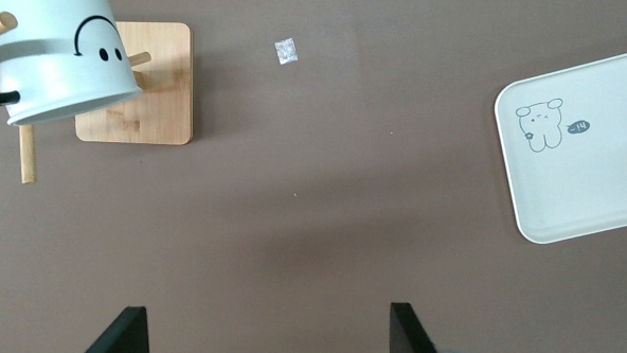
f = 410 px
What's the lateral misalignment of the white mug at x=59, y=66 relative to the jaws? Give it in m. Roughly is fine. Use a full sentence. Relative to the jaws, the side-to-side position of the white mug at x=59, y=66 is 0.15 meters to the left.
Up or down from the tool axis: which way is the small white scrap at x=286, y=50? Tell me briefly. Move up.
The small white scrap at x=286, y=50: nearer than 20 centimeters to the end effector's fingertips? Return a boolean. false
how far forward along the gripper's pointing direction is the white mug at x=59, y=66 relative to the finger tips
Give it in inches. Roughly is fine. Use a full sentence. In the gripper's forward direction, the gap from the tips to the white mug at x=59, y=66 measures 4 inches.
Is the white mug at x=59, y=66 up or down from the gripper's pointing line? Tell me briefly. Shift up.
